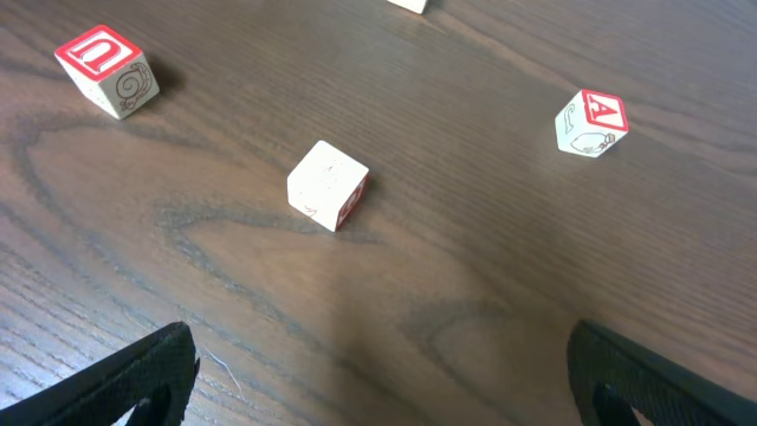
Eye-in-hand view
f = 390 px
> If the white cube near (x=103, y=63) were pushed a little toward the right edge of the frame, would it get farther from the centre?
No
> If you traced a finger across the picture starting from its right side, would it hit the white cube near (x=103, y=63) after the pale cube near (x=593, y=122)?
Yes
